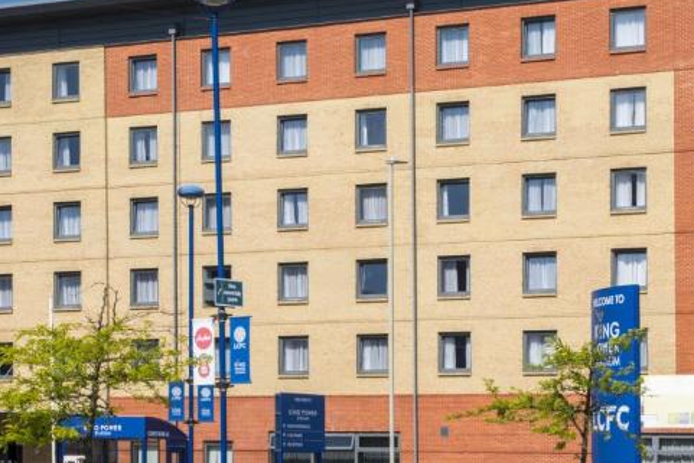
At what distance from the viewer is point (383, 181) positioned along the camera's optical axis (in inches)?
2653

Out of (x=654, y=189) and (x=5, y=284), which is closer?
(x=654, y=189)

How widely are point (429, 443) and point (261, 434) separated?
6.94 m

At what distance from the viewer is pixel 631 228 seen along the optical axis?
2480 inches

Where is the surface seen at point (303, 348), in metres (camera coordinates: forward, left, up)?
(69.04, 1.53, -4.15)

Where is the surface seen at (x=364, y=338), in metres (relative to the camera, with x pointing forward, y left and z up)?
(67.80, -0.61, -3.73)

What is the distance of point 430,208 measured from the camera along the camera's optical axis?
6647 cm

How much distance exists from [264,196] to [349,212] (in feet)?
11.7

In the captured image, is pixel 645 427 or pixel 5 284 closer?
pixel 645 427

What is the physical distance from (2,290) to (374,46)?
1794cm

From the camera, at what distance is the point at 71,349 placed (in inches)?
1244

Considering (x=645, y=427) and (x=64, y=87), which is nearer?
(x=645, y=427)

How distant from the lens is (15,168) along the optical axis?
74.3 meters

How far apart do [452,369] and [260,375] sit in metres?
7.50

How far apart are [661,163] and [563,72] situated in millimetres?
4646

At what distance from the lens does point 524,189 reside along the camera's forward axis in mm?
65109

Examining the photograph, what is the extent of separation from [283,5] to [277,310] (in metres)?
11.0

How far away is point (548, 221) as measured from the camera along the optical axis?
6450 centimetres

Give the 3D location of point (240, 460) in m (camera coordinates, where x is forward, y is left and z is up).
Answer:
(70.28, 3.83, -8.26)

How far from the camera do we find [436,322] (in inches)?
2607

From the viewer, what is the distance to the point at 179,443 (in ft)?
201
